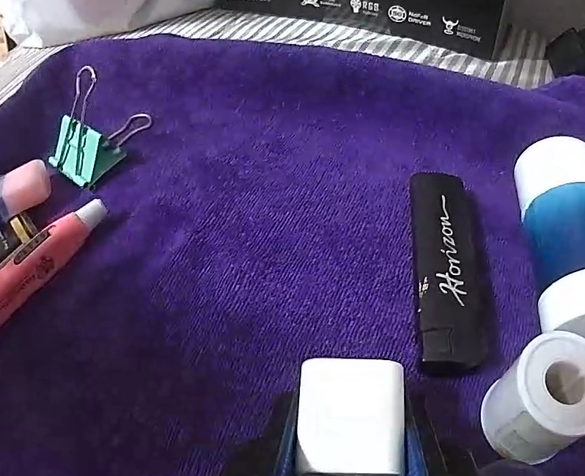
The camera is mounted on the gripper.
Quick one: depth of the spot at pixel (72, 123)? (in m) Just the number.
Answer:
0.202
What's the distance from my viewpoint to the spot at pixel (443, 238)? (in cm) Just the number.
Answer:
14.6
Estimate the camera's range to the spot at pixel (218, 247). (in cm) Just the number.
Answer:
16.6
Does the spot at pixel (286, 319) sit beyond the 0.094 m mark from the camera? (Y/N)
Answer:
Y
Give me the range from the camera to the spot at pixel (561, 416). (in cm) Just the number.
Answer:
8.6
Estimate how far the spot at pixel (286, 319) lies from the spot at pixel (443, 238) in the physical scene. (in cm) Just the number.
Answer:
5.9
